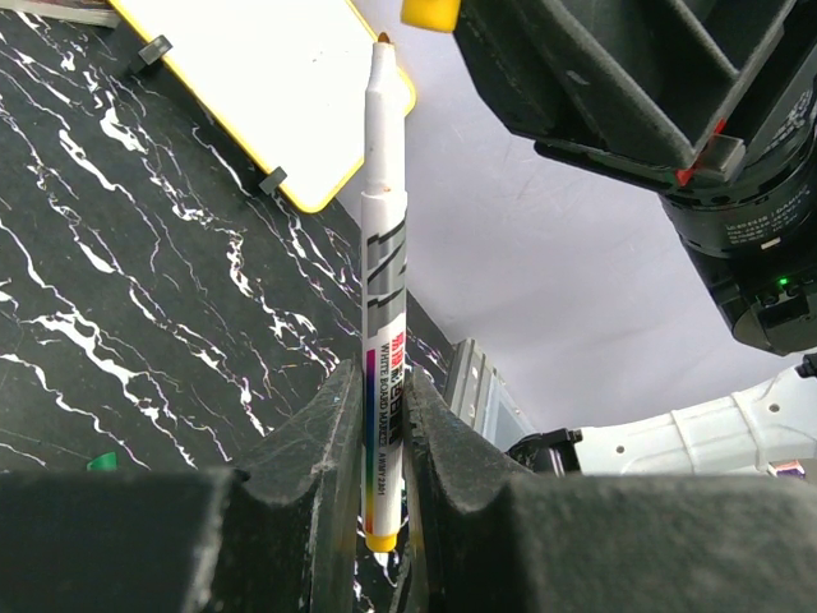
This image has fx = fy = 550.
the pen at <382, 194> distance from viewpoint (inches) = 4
